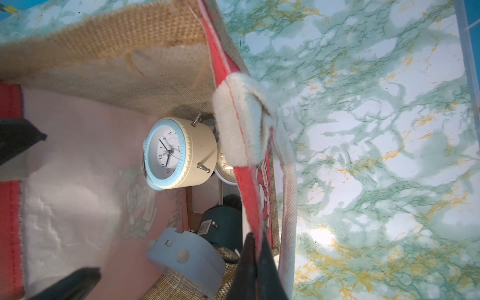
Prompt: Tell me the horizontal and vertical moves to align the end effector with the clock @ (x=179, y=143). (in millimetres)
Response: Left 85mm, up 2mm

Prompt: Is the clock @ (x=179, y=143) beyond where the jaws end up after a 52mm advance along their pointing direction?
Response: Yes

